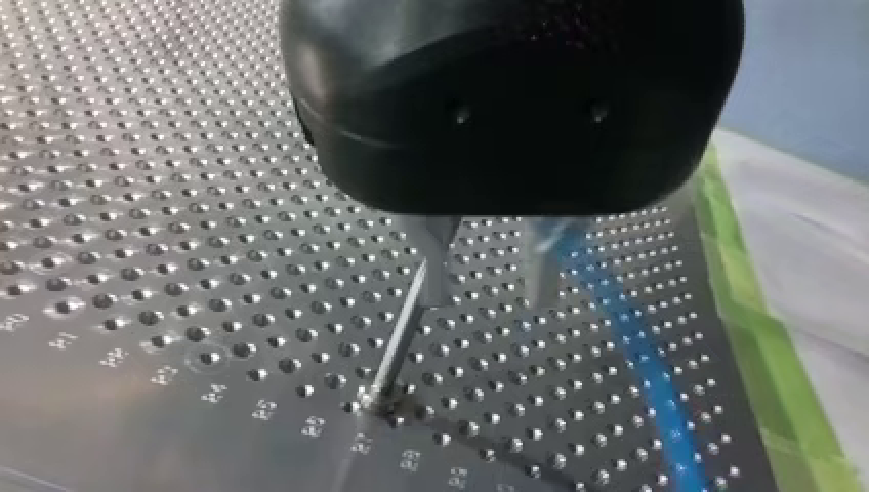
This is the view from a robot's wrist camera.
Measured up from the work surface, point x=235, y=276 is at 0.000m.
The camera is 0.199m above the work surface.
